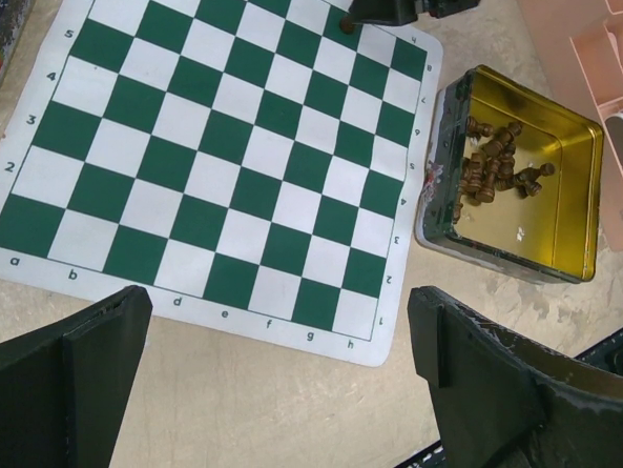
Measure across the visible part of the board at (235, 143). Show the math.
Actual size ≈ 33.7 cm
Opposite edges: (22, 92), (421, 188)
Apparent size = √((421 − 22)² + (188 − 92)²) = 410 px
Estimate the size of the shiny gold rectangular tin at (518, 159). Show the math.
Actual size ≈ 17.8 cm
Opposite edges: (503, 270), (529, 90)
Apparent size = √((529 − 503)² + (270 − 90)²) = 182 px
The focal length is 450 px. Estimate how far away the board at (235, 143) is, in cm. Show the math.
Distance from the camera = focal length × actual size / apparent size = 450 × 33.7 / 410 = 37.0 cm
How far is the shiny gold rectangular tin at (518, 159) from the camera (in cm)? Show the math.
Distance from the camera = focal length × actual size / apparent size = 450 × 17.8 / 182 = 44.0 cm
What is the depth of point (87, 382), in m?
0.10
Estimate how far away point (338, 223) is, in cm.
39.5
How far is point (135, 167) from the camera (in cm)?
34.2
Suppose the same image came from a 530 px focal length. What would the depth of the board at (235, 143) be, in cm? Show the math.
Distance from the camera = focal length × actual size / apparent size = 530 × 33.7 / 410 = 43.6 cm
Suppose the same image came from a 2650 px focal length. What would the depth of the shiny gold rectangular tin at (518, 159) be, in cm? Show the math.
Distance from the camera = focal length × actual size / apparent size = 2650 × 17.8 / 182 = 259.2 cm
